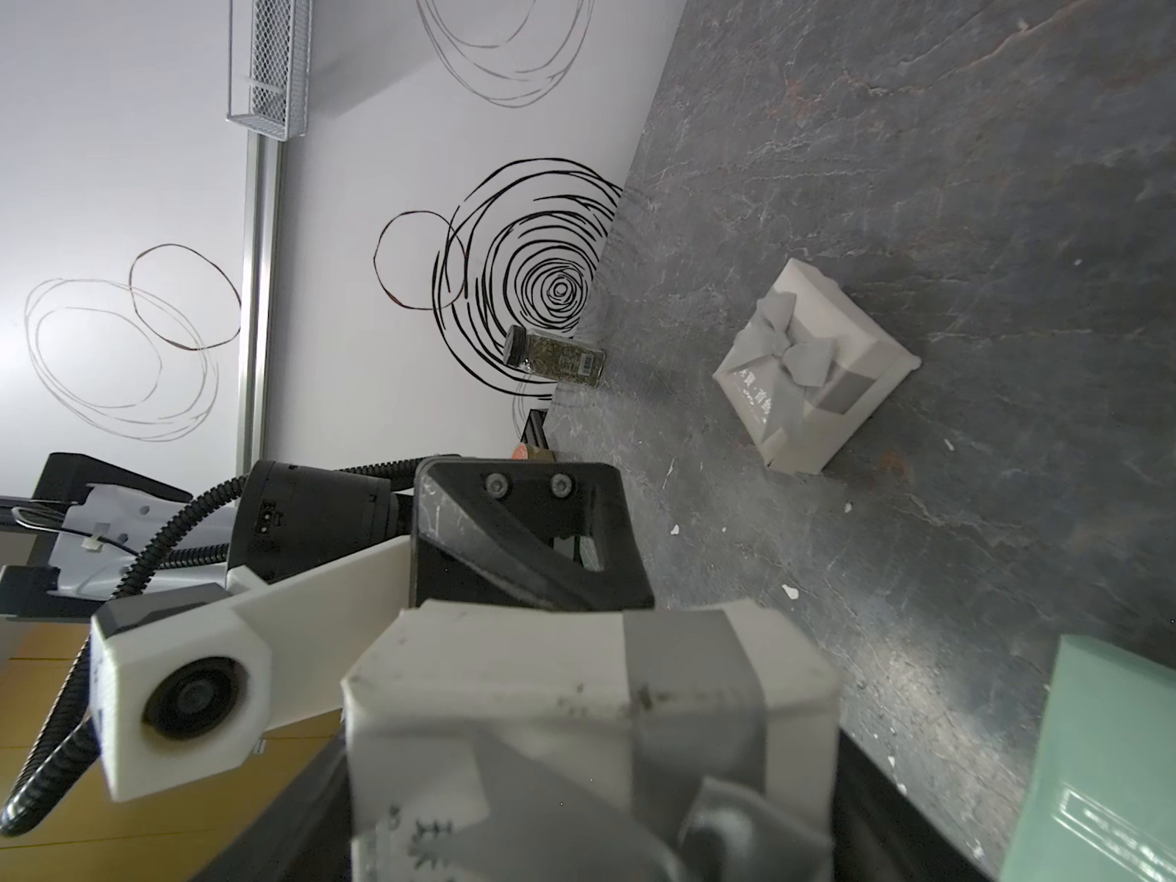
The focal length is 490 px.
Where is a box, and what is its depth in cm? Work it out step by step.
Pixel: (812, 365)
Edges: (747, 325), (858, 426)
Size in the image = √((858 − 747)² + (426 − 325)²) = 150 px
Real size ≈ 7.2 cm
Distance from the camera = focal length × real size ÷ size in the image = 490 × 7.2 ÷ 150 = 23.5 cm
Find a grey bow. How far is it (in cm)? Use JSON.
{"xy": [763, 341], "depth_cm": 25.4}
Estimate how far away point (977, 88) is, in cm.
21.8
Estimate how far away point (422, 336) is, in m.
0.689
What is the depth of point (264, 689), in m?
0.131
